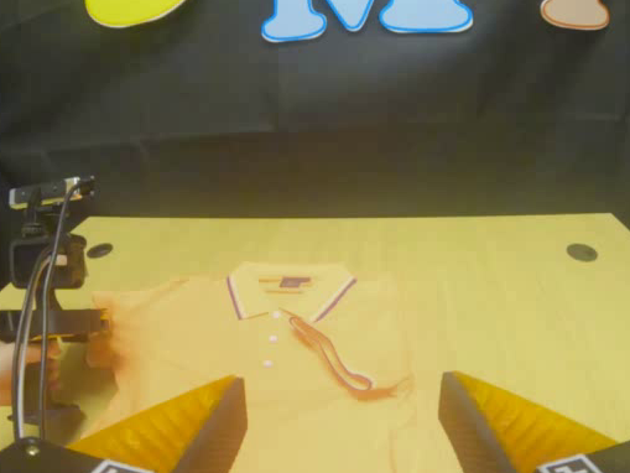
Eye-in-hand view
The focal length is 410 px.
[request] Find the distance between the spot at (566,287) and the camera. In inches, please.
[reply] approximately 18.3 inches
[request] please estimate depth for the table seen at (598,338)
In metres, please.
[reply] approximately 0.372 metres
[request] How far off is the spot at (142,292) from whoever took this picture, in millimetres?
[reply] approximately 528 millimetres
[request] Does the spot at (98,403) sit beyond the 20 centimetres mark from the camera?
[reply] yes
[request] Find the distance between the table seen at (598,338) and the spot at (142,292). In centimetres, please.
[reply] approximately 60.5 centimetres
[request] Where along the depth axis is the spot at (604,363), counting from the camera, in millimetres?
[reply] approximately 337 millimetres
